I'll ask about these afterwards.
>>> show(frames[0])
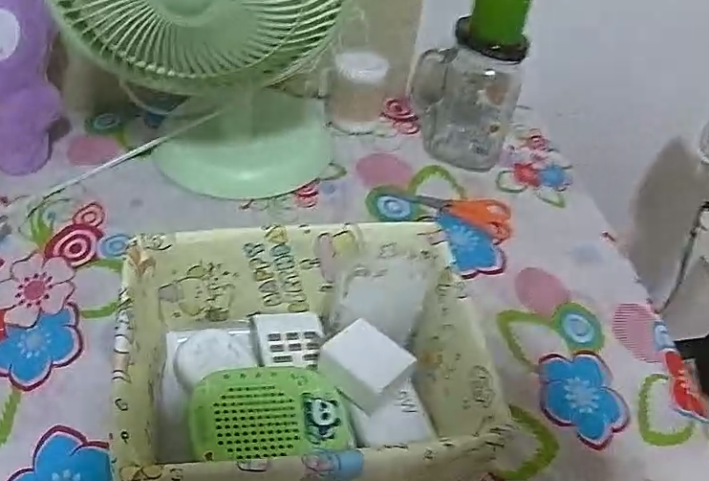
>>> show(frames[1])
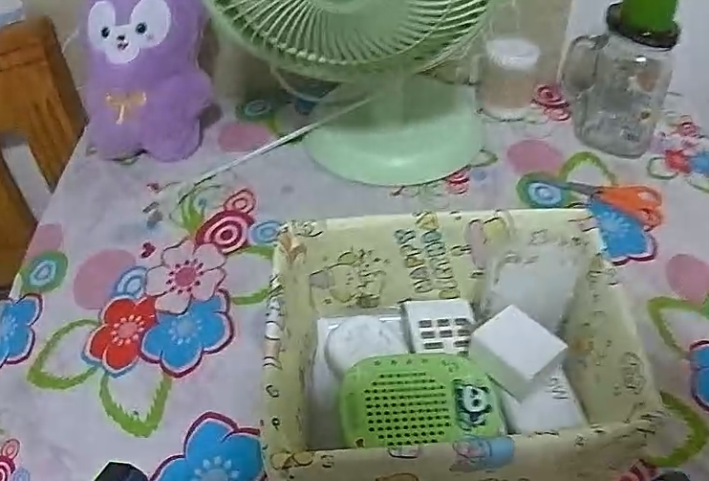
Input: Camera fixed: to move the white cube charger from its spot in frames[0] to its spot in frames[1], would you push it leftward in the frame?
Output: no
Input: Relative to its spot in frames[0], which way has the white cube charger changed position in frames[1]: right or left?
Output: right
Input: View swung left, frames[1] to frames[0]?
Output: no
